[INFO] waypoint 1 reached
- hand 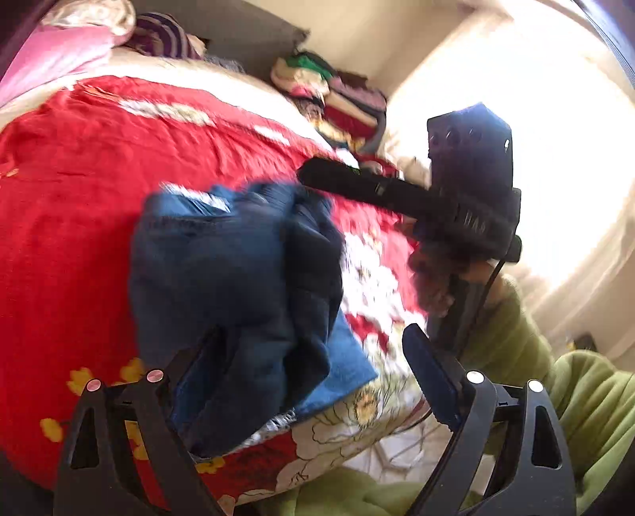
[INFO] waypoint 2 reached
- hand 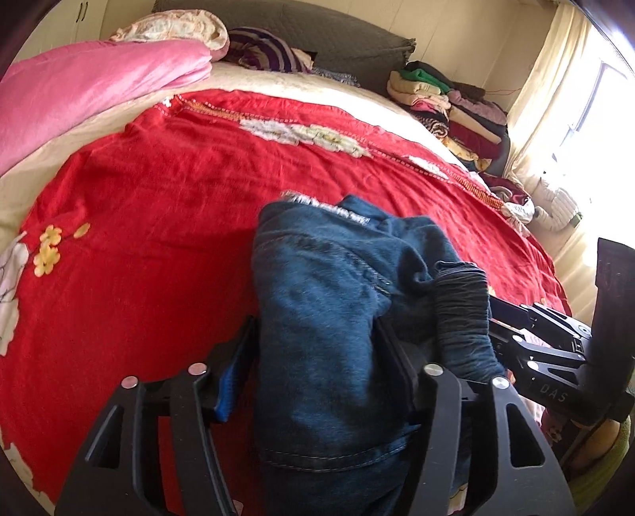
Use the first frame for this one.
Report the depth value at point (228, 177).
11.9 in
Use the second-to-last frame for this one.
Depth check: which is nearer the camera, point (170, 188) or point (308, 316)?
point (308, 316)
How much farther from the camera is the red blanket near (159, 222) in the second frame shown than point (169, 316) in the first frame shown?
1.2 in
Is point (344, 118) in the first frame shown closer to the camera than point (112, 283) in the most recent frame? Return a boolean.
false
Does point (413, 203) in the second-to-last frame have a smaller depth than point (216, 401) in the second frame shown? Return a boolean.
false
